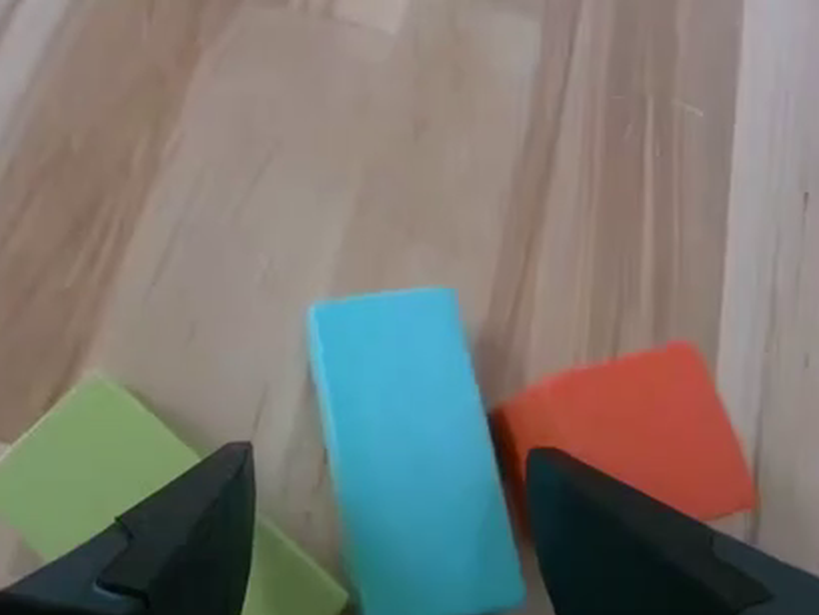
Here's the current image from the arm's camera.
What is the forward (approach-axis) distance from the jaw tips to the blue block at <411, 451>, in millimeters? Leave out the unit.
9
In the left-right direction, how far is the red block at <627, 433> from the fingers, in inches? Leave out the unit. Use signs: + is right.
1.4
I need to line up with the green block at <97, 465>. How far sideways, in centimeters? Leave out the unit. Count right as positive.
-5.4
